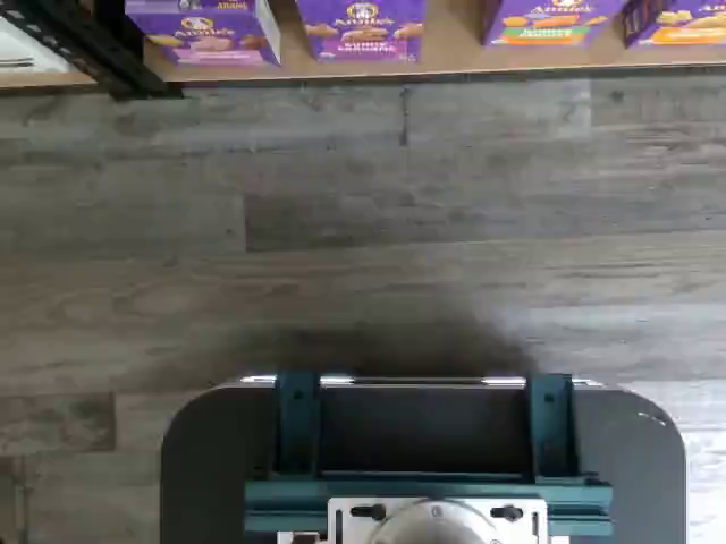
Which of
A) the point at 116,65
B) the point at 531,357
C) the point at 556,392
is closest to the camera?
the point at 556,392

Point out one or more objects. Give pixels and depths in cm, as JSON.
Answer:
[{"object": "purple box", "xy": [205, 27], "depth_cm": 76.4}]

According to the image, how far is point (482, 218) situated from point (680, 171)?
0.286m

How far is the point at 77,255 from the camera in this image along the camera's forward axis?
3.278 feet

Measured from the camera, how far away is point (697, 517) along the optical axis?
96.2cm

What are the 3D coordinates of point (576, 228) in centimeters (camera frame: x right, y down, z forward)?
(29.2, -8.0, 98.1)

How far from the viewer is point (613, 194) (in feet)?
3.217

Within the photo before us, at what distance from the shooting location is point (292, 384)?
63.2 cm

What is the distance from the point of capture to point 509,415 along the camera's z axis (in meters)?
0.643

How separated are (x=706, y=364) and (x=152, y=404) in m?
0.790

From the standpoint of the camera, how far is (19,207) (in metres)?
1.003

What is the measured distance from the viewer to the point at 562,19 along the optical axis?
2.680 ft

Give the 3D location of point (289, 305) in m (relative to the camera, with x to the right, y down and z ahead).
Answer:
(-0.120, 0.031, 0.989)

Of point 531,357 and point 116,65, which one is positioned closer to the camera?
point 116,65

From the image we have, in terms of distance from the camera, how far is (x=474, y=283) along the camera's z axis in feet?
3.223

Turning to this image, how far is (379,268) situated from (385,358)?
0.131 m

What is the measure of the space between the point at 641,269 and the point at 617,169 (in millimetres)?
146

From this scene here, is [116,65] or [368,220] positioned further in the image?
[368,220]
